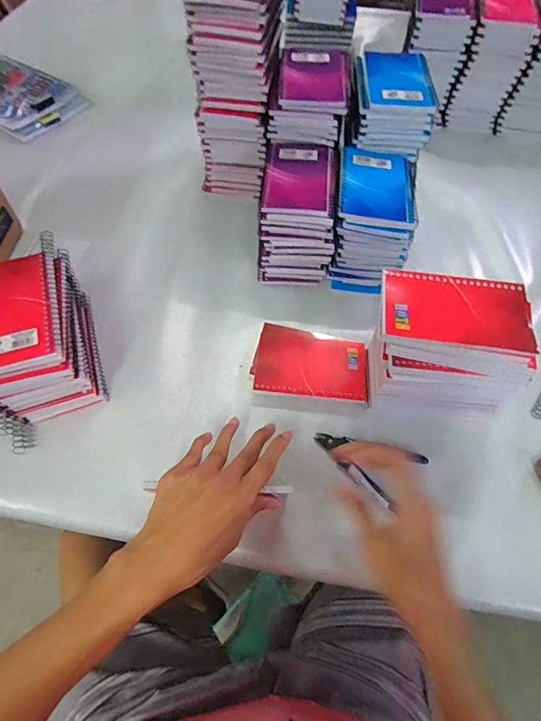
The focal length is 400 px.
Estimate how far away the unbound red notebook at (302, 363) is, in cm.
48.2
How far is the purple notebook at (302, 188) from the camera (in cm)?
50.5
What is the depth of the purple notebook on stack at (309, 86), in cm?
51.8
